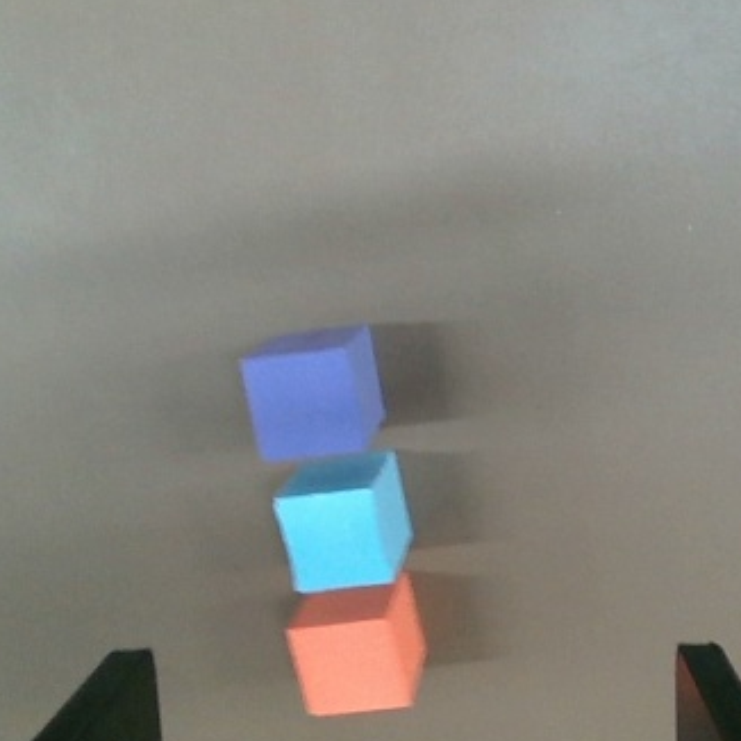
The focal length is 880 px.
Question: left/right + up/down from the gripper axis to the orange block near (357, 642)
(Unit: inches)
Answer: Left: 2.2 in, down: 6.4 in.

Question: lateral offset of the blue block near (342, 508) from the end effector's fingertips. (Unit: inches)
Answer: Left: 2.5 in.

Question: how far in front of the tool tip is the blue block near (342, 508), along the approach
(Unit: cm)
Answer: 33.6 cm.

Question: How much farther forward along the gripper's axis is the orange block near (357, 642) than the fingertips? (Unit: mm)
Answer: 345 mm.

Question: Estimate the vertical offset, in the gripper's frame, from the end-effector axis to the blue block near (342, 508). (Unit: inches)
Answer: Down: 3.0 in.

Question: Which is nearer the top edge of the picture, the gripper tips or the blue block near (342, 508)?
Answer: The blue block near (342, 508).

